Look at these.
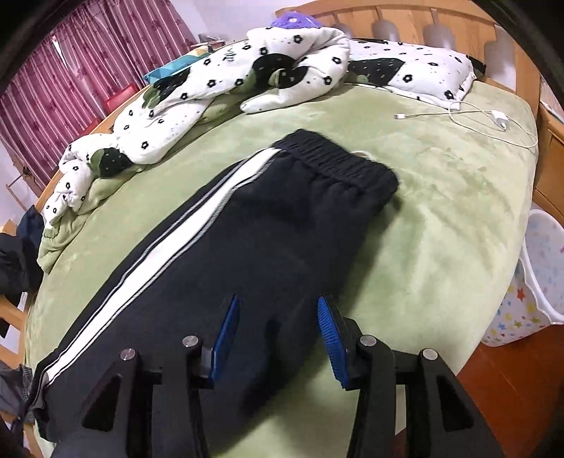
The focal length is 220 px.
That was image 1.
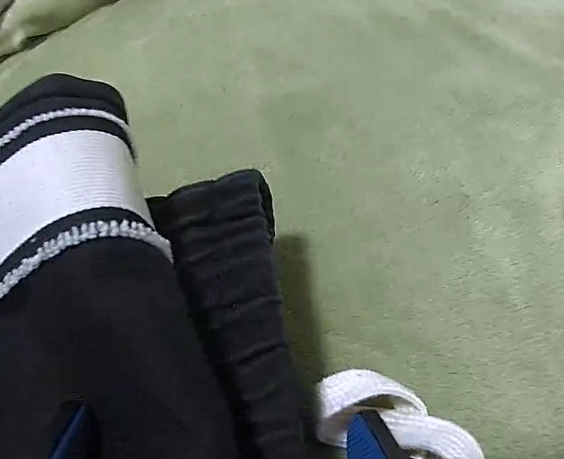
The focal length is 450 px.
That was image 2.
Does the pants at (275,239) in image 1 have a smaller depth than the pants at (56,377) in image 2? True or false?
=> False.
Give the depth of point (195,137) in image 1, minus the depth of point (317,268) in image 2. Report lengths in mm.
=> 398 mm.
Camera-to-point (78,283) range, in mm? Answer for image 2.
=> 114 mm.
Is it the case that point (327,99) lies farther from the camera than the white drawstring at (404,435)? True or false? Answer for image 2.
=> True.
